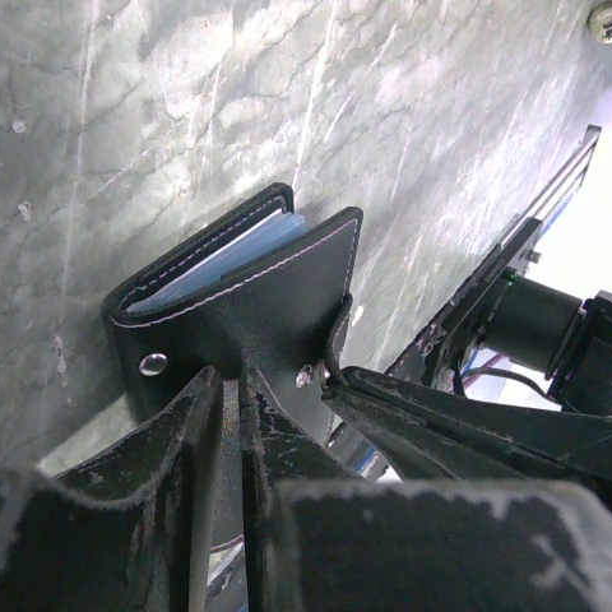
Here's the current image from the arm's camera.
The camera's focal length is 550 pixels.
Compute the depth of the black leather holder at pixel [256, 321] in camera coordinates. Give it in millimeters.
148 mm.
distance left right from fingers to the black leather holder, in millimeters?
Right by 8 mm.
